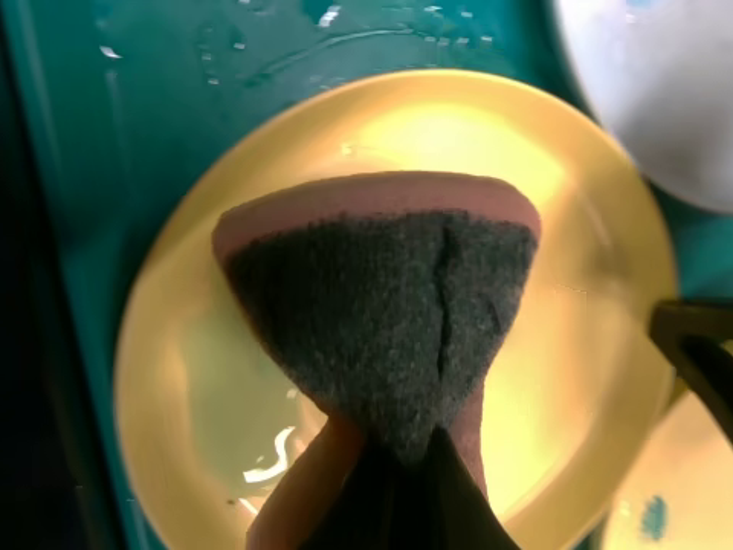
- What depth does the camera see the spot at <26, 58> at in cm? No need to be exact.
- 13cm
- Between the sponge seen at <374, 306> and the yellow-green plate seen at <588, 306>, how far is it in cm? No need to be exact.
- 13cm
- depth from camera for the sponge seen at <374, 306>
I need it in cm. No need to be exact.
- 8cm
- Is distance camera to the yellow-green plate seen at <588, 306> smaller than 30cm?
- Yes
- So how far is the spot at <364, 312> from the spot at <26, 58> in cm? No need to be exact.
- 11cm
- What's the straight distance from the spot at <403, 124> over to the spot at <109, 29> in cm? No need to be exact.
- 8cm
- Estimate how far from the lens the spot at <110, 356> is. I need it in cm. No need to be exact.
- 15cm
- Find the distance between the spot at <704, 511> and the camera. I need it in cm. No need to be exact.
- 22cm
